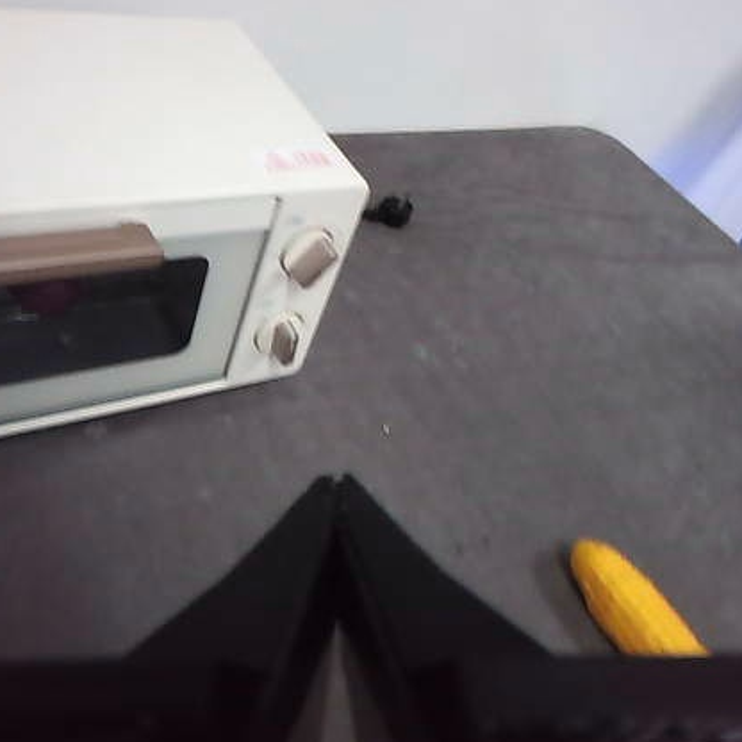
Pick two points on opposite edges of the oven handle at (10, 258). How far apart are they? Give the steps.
True size ~ 2.4 cm
Edge pixels: (9, 238), (12, 285)
Apparent size = sqrt((12 - 9)**2 + (285 - 238)**2) = 47 px
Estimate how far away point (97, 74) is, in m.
0.493
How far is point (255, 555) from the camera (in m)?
0.102
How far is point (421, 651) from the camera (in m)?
0.078
